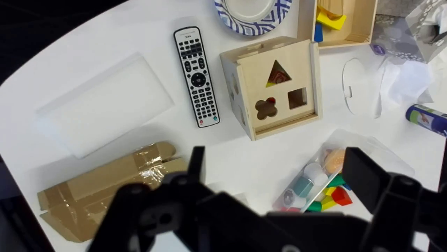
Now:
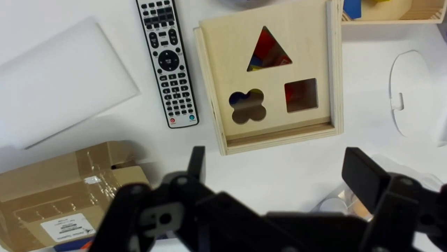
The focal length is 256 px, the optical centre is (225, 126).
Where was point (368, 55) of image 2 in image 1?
[328, 63]
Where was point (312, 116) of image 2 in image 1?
[303, 110]
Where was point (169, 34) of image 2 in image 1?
[199, 61]
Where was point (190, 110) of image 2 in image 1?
[213, 113]
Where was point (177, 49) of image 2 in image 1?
[204, 71]
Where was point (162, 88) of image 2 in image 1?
[193, 99]
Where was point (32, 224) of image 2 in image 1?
[98, 214]
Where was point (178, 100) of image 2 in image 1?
[205, 107]
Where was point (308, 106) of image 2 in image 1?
[300, 103]
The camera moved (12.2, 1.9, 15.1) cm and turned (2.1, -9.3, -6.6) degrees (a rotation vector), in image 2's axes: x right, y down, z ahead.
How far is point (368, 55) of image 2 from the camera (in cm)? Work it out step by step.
In image 1: (328, 63)
Lens distortion: small
With the camera's turn undone = (328, 63) rotated by (-2.1, 9.3, 6.6) degrees = (386, 84)
Shift in y = 84 - 55 = 29 px
Pixels from centre = 84 - 126 = -42 px
Depth = (focal length * move down - pixels from centre * move ahead) / shift = (256 * 1.9 - (-42) * 15.1) / 29 = (486.4 - (-634.2)) / 29 = 1120.6 / 29 = 38.6 cm
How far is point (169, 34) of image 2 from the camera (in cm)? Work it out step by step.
In image 1: (199, 61)
Lens distortion: small
With the camera's turn undone = (199, 61) rotated by (-2.1, 9.3, 6.6) degrees = (248, 71)
Shift in x = 248 - 169 = 79 px
Pixels from centre = 248 - 225 = 23 px
Depth = (focal length * move right - pixels from centre * move ahead) / shift = (256 * 12.2 - 23 * 15.1) / 79 = (3123.2 - 347.3) / 79 = 2775.9 / 79 = 35.1 cm
